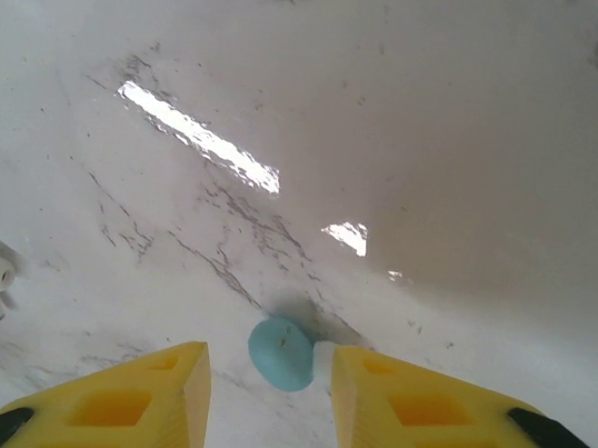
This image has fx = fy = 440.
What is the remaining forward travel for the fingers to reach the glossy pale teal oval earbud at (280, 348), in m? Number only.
0.017
